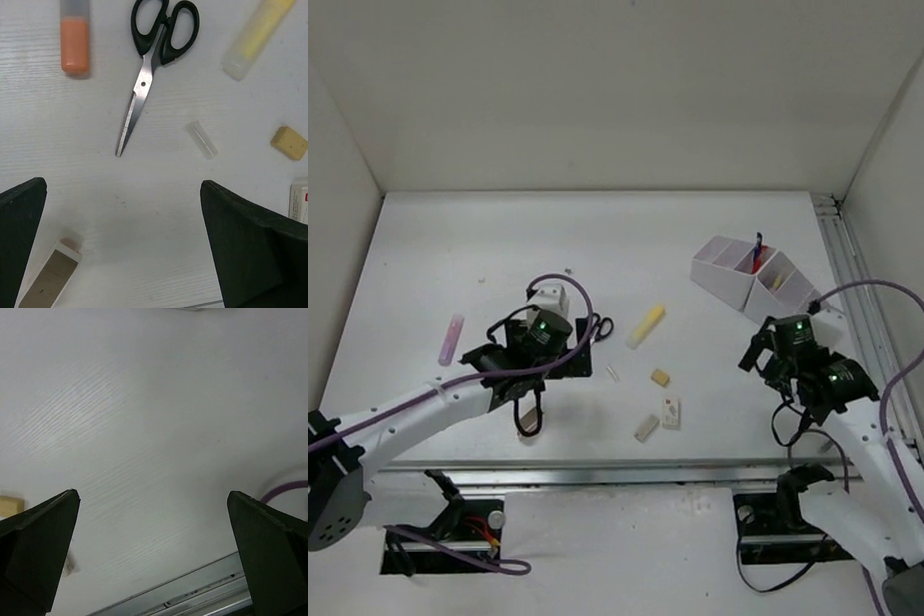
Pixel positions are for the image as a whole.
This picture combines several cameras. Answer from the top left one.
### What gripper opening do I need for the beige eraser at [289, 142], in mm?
Best guess: 24 mm.

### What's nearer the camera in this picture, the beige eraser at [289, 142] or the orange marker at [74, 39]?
The orange marker.

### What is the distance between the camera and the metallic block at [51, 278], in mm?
It's 210 mm away.

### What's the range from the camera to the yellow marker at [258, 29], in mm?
243 mm, roughly.

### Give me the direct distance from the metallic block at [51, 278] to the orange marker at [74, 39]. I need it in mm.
Best guess: 200 mm.

